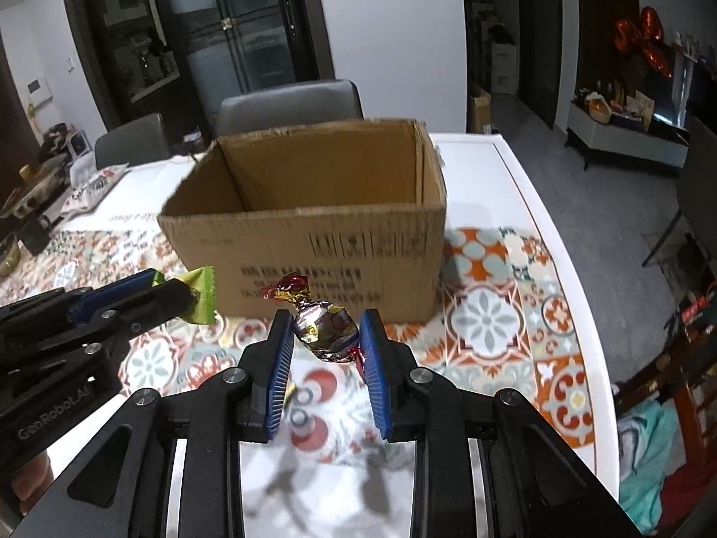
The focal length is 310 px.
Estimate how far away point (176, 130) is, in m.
2.27
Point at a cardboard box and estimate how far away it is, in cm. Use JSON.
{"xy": [380, 242], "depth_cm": 20.9}
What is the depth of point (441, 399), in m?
0.06
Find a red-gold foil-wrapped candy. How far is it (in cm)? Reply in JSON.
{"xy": [326, 329], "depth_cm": 10.7}
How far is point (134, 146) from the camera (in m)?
0.85
